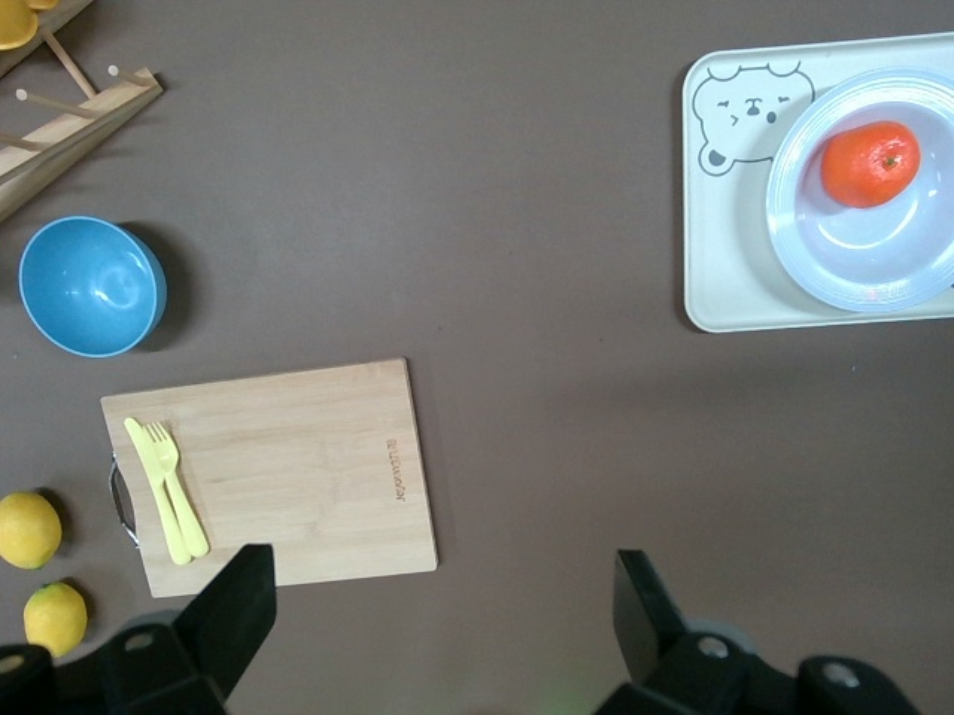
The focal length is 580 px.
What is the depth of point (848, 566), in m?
0.63
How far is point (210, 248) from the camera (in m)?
0.59
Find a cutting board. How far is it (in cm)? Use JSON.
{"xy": [300, 462], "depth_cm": 61.7}
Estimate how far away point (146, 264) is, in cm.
54.4
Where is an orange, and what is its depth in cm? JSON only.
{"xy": [872, 160], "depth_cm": 51.4}
